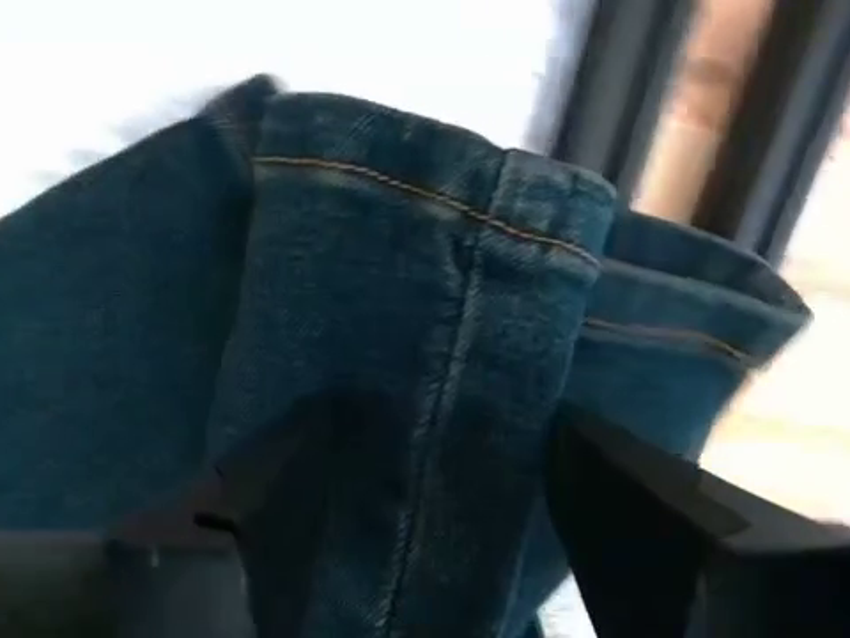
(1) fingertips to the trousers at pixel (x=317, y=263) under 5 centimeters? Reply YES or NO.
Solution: YES
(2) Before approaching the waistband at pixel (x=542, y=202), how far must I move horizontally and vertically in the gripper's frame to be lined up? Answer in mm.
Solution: Aligning the claw with the waistband at pixel (x=542, y=202) in the end effector's frame takes 19 millimeters to the right and 40 millimeters up.
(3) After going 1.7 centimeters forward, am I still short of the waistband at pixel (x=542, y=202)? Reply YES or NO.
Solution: NO
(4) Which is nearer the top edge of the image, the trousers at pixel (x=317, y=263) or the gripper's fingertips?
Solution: The trousers at pixel (x=317, y=263) is nearer the top of the image than the gripper's fingertips.
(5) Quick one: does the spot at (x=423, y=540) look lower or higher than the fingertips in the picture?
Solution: The spot at (x=423, y=540) is lower in the picture.
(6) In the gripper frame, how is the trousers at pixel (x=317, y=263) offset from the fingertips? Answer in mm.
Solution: Using the gripper's own axes, the move from the fingertips to the trousers at pixel (x=317, y=263) is 22 millimeters to the left, 28 millimeters up and 11 millimeters forward.
